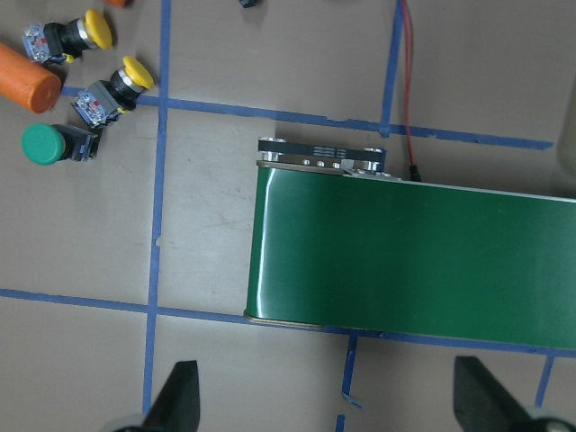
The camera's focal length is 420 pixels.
You're trying to reach the green button. Move left or right?
Answer: Left
Say whether the arm needs to shift left or right to align with the orange cylinder at (x=27, y=83).
Answer: Left
How much does the wrist need to advance for the fingertips to be even with the green button?
Answer: 23.1 centimeters
Estimate the vertical offset, in the gripper's frame, from the end-effector axis to the green button.
Answer: Up: 10.1 centimeters
